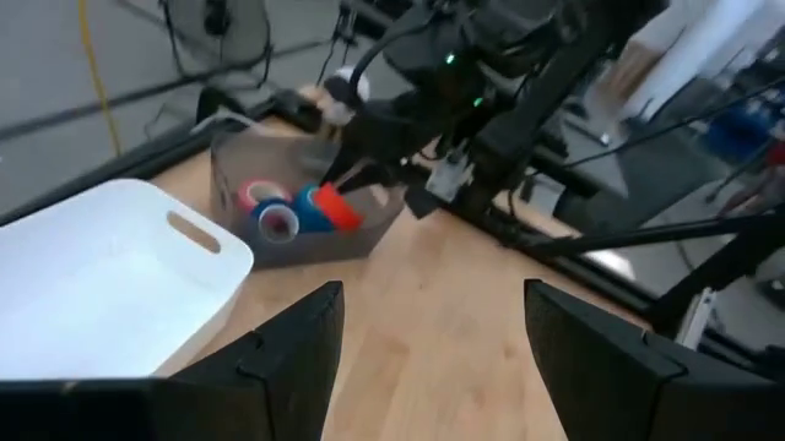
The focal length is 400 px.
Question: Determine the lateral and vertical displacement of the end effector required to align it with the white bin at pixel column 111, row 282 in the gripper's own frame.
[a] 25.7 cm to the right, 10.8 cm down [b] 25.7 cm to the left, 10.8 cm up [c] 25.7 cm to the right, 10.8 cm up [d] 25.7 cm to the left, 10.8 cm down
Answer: d

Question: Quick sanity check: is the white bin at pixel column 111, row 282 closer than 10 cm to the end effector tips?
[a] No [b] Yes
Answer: a

